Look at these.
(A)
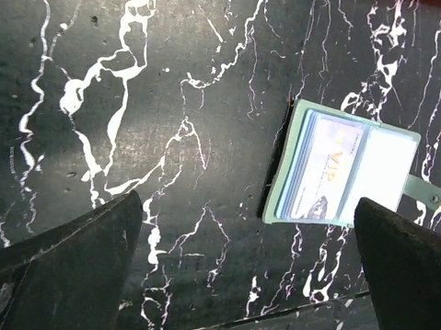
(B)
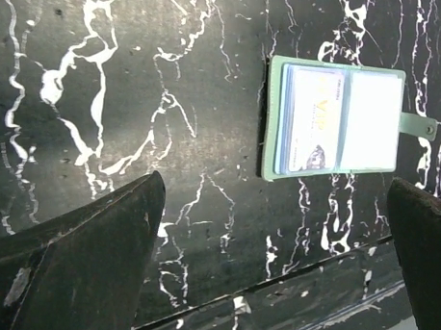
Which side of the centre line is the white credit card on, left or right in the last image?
right
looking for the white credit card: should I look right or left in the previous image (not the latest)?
right
